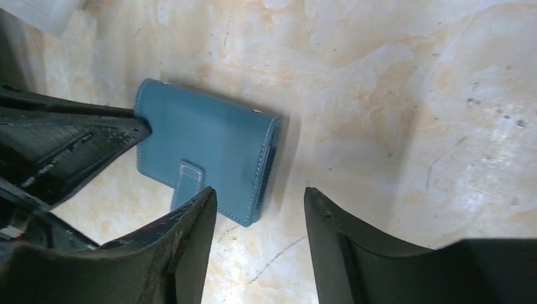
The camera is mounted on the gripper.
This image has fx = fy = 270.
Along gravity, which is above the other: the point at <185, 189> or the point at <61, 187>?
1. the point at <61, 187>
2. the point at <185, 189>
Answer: 1
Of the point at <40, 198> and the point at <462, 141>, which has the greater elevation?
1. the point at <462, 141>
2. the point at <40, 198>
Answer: 2
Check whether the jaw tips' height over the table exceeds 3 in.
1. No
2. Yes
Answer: 1
